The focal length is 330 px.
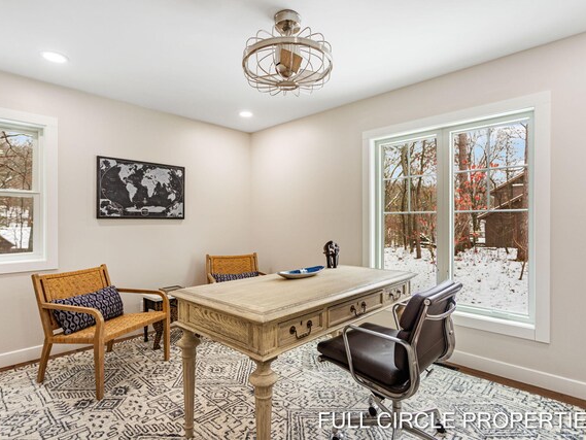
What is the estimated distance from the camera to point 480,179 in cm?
282

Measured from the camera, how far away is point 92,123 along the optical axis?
3.25m

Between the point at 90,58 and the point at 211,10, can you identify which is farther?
the point at 90,58

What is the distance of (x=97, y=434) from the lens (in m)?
1.92

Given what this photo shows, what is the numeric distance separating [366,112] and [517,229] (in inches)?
69.4

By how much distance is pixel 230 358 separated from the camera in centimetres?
299

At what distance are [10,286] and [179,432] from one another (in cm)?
210

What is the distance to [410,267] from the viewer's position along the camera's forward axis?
127 inches

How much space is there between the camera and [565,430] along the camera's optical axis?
1.94 m

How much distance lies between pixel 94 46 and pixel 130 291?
2.06 m

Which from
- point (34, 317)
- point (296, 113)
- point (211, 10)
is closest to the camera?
point (211, 10)

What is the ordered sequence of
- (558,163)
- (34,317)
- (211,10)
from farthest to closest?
(34,317), (558,163), (211,10)

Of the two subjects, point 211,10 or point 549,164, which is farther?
point 549,164

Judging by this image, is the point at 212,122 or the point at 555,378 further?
the point at 212,122

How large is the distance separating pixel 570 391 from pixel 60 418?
3.43 metres

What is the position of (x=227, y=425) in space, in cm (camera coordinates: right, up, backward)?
(-41, -126, -200)

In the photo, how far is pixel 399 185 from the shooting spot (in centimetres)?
333

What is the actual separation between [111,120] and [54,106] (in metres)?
0.49

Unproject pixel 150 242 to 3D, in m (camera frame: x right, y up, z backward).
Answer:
(-1.60, -0.26, -3.67)

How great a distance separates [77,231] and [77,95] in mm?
1323

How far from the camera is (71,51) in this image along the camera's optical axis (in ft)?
7.97

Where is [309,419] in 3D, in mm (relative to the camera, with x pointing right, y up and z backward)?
(104, -1260, -2057)

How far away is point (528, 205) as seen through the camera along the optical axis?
2548mm
